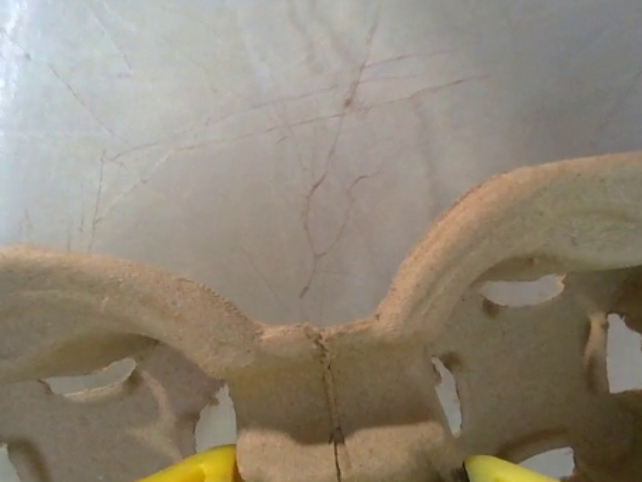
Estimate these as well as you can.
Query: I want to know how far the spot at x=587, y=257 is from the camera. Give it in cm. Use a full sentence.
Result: Measured from the camera, the spot at x=587, y=257 is 8.7 centimeters away.
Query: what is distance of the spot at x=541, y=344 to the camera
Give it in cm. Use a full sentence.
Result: The estimated depth of the spot at x=541, y=344 from the camera is 12.6 centimeters.
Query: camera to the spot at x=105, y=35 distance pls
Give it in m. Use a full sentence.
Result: The spot at x=105, y=35 lies at roughly 0.134 meters from the camera.
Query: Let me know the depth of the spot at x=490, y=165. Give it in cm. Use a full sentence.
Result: From the viewpoint of this photo, the spot at x=490, y=165 is 15.0 centimeters away.
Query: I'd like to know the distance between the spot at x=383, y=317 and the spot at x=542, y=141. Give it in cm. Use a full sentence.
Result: The spot at x=542, y=141 lies at a distance from the spot at x=383, y=317 of about 9.5 centimeters.
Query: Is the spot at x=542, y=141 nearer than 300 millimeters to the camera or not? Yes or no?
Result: Yes.
